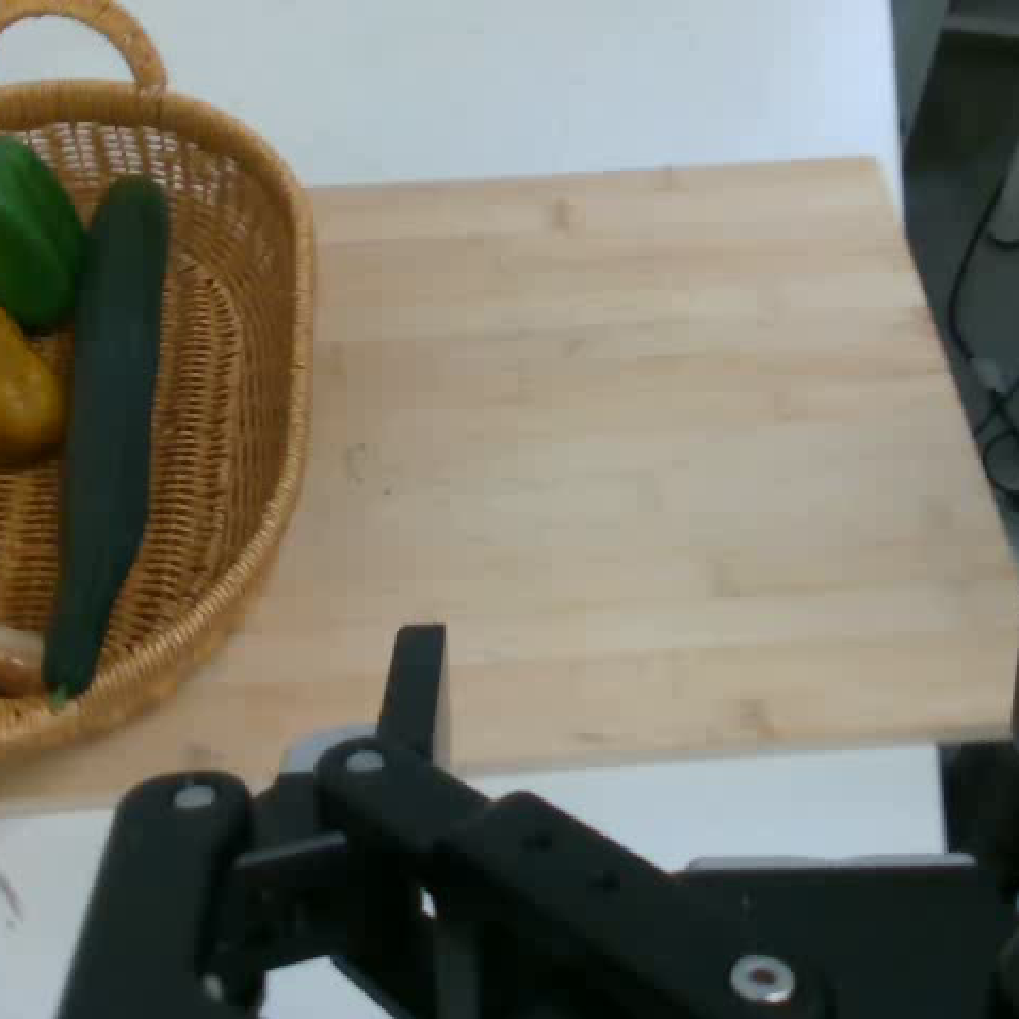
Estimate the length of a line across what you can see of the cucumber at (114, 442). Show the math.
Real size ≈ 3.5 cm
Endpoints: (68, 438), (150, 446)
Apparent size = sqrt((150 - 68)^2 + (446 - 438)^2) = 82 px
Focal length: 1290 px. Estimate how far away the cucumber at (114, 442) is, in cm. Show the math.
Distance from the camera = focal length * real size / apparent size = 1290 * 3.5 / 82 = 55.1 cm
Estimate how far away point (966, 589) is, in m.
0.591
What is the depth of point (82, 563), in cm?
52.2
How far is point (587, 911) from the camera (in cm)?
10.4
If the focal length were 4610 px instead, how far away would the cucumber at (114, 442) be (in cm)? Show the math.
Distance from the camera = focal length * real size / apparent size = 4610 * 3.5 / 82 = 196.8 cm
